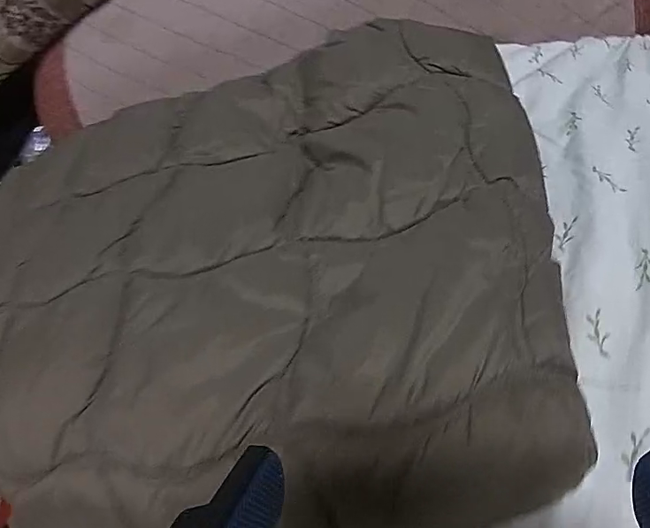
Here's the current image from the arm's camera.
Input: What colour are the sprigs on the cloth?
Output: green
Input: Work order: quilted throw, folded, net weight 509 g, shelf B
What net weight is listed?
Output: 509 g
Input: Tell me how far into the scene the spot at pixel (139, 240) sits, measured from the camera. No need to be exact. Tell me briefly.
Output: Roughly 280 mm.
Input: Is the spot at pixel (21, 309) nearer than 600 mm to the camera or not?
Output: yes
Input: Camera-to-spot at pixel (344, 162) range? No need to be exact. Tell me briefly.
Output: 265 mm or so.
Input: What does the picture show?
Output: A brownish-grey quilted item lies on a white cloth printed with leafy sprigs, with a pink lined surface behind it and dark blue and black gripper tips at the bottom and right edges.
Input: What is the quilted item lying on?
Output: a white sheet with sprigs
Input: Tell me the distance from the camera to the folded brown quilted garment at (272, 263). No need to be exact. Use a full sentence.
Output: The folded brown quilted garment at (272, 263) sits about 242 mm away.
